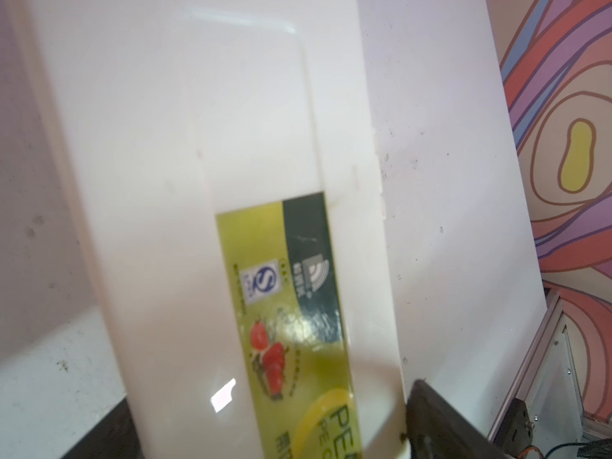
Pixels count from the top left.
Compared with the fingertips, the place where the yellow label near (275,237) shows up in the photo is higher.
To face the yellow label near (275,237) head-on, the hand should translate 0.0 inches to the left and 2.2 inches up.
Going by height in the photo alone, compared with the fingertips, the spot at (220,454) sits lower.
